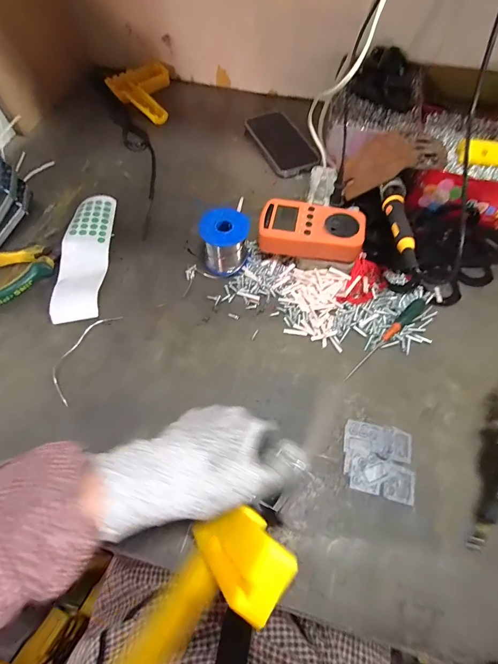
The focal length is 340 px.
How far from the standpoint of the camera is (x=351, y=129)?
0.492 meters

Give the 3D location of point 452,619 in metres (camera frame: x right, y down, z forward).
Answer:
(0.170, 0.240, 0.283)

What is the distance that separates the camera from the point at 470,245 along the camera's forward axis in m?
0.466

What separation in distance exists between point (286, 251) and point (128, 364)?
0.233 metres

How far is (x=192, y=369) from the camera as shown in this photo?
38.8cm

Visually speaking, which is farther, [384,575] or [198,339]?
[198,339]

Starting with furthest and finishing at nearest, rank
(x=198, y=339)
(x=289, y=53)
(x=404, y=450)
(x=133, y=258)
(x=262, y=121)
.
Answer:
1. (x=262, y=121)
2. (x=289, y=53)
3. (x=133, y=258)
4. (x=198, y=339)
5. (x=404, y=450)

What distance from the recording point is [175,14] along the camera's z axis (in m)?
0.587

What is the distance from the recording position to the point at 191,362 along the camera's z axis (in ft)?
1.293

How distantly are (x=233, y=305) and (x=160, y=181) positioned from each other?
26.2 centimetres

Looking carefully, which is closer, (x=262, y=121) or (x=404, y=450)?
(x=404, y=450)

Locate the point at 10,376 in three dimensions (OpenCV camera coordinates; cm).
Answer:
(-27.0, 5.1, 38.2)

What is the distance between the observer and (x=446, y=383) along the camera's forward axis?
0.385 meters

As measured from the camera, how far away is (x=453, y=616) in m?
0.283

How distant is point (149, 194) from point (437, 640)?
0.613m

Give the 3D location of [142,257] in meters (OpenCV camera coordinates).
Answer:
(-0.148, -0.103, 0.469)

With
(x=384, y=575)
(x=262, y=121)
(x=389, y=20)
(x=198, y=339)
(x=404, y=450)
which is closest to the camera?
(x=384, y=575)

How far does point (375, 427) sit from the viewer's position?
364mm

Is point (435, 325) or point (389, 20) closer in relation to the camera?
point (435, 325)

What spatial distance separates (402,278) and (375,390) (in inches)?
6.28

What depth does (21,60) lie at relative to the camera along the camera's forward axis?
1.862ft

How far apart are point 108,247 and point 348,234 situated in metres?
0.323

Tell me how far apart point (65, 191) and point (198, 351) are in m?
0.357
